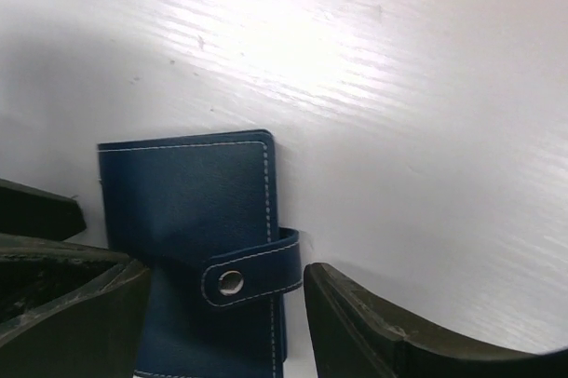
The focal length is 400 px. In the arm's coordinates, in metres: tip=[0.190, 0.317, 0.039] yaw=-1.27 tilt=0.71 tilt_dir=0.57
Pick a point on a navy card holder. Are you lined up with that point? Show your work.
Navy card holder: at (202, 223)
Spot straight below the gripper: (225, 269)
Error right in the image ~ -0.012 m
Error up in the image ~ 0.014 m
Image right, in the arm's axes = (cos(yaw), sin(yaw)) = (cos(-1.27), sin(-1.27)) = (0.296, -0.955)
Image up, in the arm's axes = (-sin(yaw), cos(yaw)) = (0.955, 0.296)
Move = error right * image right + error up * image up = -0.012 * (0.296, -0.955) + 0.014 * (0.955, 0.296) = (0.010, 0.016) m
Target = tip + move = (0.190, 0.317) + (0.010, 0.016) = (0.200, 0.333) m
Length of the move = sqrt(0.010**2 + 0.016**2) = 0.019 m
Lined up (within 0.02 m)? 0.019 < 0.02, so yes
